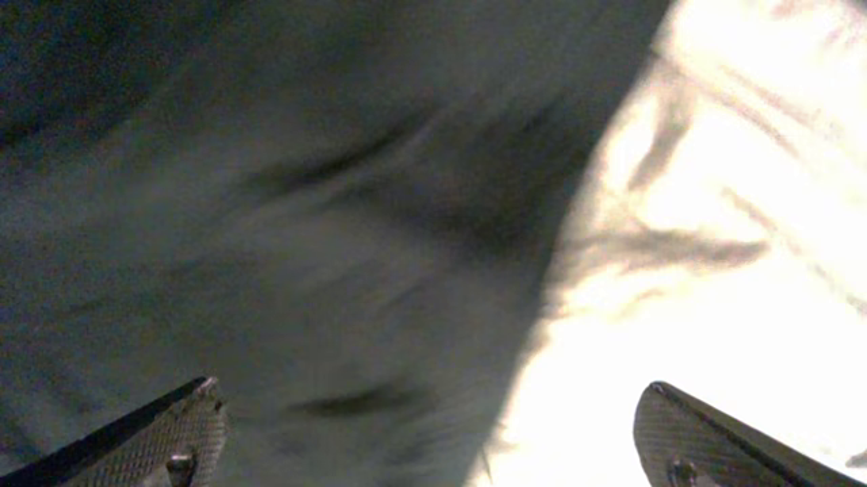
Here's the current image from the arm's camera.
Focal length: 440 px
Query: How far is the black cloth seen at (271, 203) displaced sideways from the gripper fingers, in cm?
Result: Left 8.8 centimeters
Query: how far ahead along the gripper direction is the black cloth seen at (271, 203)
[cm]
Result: 15.8 centimeters
